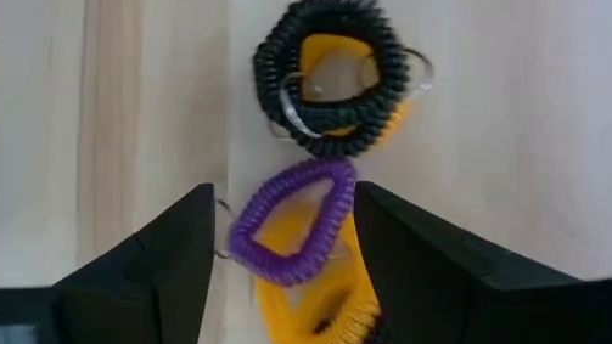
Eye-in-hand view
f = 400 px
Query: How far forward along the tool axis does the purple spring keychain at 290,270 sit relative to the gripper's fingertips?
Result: About 1.3 centimeters along the axis.
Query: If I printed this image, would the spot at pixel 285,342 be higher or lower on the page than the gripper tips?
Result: In the image, the spot at pixel 285,342 appears lower than the gripper tips.
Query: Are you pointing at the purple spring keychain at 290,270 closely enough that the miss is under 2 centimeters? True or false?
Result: false
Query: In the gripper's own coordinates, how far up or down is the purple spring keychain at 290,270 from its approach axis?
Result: Go 3.3 centimeters down.
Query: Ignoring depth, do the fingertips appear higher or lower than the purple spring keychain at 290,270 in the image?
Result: The fingertips are higher in the image.
